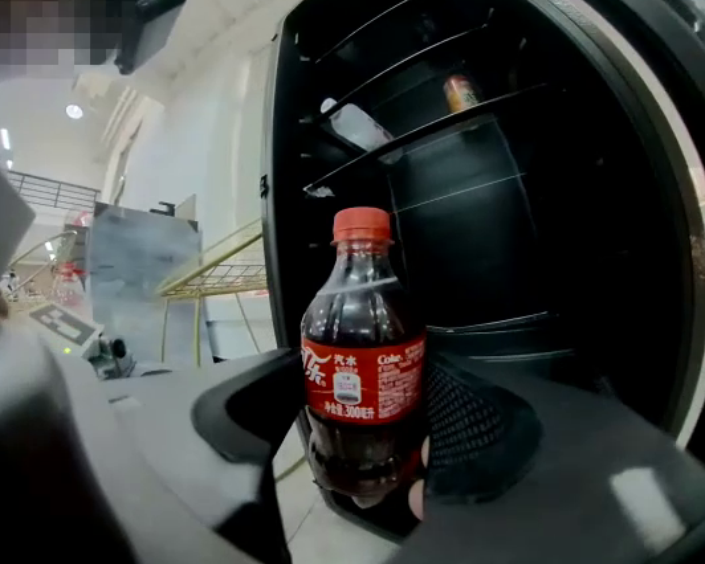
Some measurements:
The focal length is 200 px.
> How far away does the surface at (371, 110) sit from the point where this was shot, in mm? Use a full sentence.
Looking through the camera, the surface at (371, 110) is about 441 millimetres away.
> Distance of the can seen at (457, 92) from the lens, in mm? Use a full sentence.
As far as I can tell, the can seen at (457, 92) is 264 millimetres from the camera.
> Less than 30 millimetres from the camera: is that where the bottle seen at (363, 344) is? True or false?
False.
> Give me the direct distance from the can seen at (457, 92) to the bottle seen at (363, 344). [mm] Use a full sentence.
The can seen at (457, 92) and the bottle seen at (363, 344) are 490 millimetres apart.
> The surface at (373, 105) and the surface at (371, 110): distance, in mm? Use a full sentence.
The straight-line distance between the surface at (373, 105) and the surface at (371, 110) is 20 millimetres.
